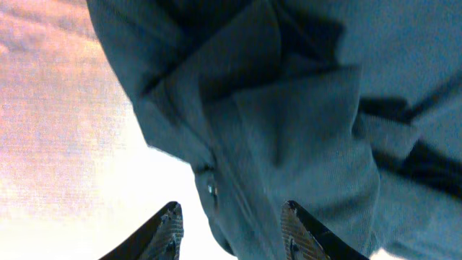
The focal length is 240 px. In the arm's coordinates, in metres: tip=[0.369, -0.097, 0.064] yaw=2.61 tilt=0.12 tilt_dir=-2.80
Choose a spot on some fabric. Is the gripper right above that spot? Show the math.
Fabric: at (281, 89)
Where the gripper would land: (227, 179)
Gap right in the image ~ 0.026 m
Gap up in the image ~ 0.044 m
Image right, in the arm's axes = (cos(yaw), sin(yaw)) = (cos(2.61), sin(2.61)) = (-0.862, 0.507)
Image up, in the arm's axes = (-sin(yaw), cos(yaw)) = (-0.507, -0.862)
Move = gap right * image right + gap up * image up = 0.026 * (-0.862, 0.507) + 0.044 * (-0.507, -0.862) = (-0.045, -0.025) m
Target = tip + move = (0.369, -0.097) + (-0.045, -0.025) = (0.324, -0.122) m
Distance to move = sqrt((-0.045)**2 + (-0.025)**2) = 0.051 m
Lined up (within 0.02 m)? 0.051 >= 0.02, so no
